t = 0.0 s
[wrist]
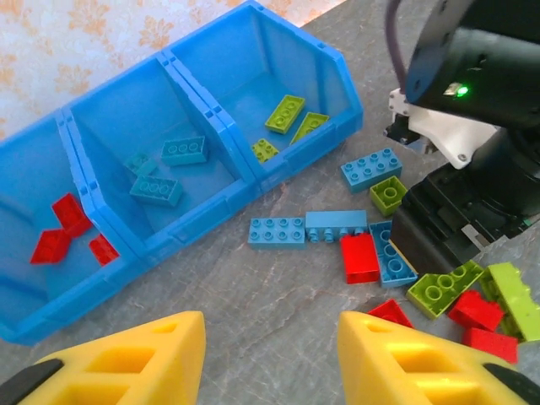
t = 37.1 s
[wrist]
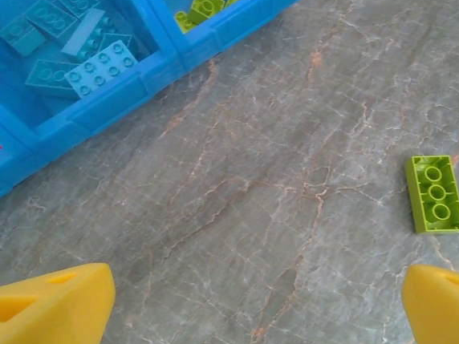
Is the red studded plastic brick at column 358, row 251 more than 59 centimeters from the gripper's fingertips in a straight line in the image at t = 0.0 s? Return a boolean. False
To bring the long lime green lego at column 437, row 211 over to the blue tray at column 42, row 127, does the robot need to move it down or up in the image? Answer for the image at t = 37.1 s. up
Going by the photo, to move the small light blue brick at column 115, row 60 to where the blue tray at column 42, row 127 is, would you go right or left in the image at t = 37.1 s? left
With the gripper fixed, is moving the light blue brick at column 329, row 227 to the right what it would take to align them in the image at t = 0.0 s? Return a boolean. False
